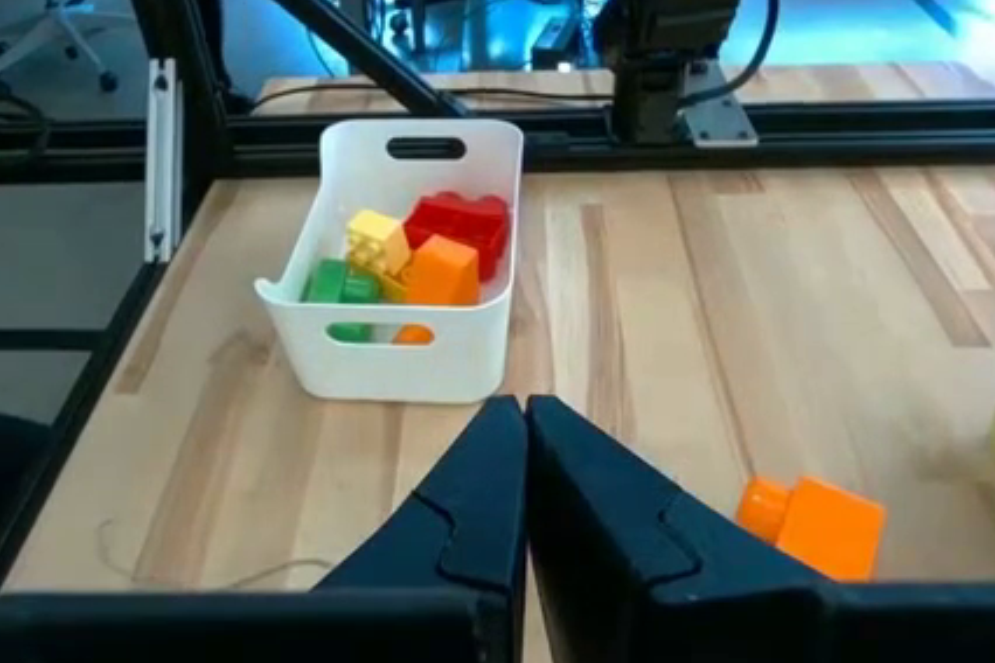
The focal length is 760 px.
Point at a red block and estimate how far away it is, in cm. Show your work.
Location: (470, 220)
Edge pixels: (418, 206), (502, 245)
Size in pixels = sqrt((502 - 418)^2 + (245 - 206)^2) = 93 px
True size: about 6.6 cm
Depth = focal length * true size / size in pixels = 760 * 6.6 / 93 = 53.9 cm
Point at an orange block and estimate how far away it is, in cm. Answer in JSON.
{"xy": [818, 521], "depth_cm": 33.6}
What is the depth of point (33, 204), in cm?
218.3
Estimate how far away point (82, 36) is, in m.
3.03
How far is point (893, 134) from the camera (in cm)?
60.5
